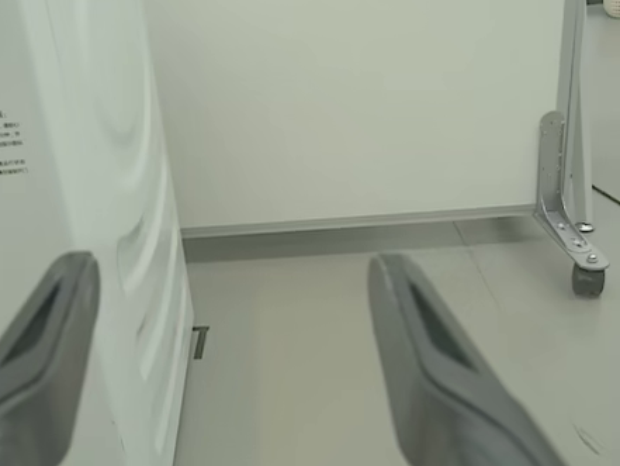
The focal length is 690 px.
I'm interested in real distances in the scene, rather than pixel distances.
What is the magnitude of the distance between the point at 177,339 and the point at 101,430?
31.1 centimetres

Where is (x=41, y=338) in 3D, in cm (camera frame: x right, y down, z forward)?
(-3.6, 1.4, 8.6)

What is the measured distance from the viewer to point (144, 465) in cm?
56.6

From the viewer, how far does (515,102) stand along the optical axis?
3.373 ft

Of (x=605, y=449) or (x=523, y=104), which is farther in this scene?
(x=523, y=104)

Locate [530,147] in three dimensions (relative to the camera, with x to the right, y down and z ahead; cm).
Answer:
(31.5, -12.6, 106.2)

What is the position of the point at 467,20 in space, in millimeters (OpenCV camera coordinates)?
(203, -284, 964)

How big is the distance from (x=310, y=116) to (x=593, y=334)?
47.7 centimetres

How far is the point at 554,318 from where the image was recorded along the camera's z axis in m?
0.964

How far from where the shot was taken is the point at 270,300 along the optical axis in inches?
40.84

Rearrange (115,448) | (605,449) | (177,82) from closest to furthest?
(115,448)
(605,449)
(177,82)

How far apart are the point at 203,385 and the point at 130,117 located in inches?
15.15

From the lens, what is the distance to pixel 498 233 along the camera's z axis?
120.1cm

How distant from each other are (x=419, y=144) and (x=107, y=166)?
23.74 inches

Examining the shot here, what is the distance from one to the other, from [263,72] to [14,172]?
0.593 meters

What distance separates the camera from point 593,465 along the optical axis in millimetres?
721

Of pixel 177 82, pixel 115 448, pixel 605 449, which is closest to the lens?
pixel 115 448

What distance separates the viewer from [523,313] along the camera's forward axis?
0.979m

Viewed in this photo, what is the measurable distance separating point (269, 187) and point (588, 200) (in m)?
0.491

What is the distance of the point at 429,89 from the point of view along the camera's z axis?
1.004m

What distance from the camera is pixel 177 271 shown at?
882mm

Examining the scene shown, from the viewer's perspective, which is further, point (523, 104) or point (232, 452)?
point (523, 104)
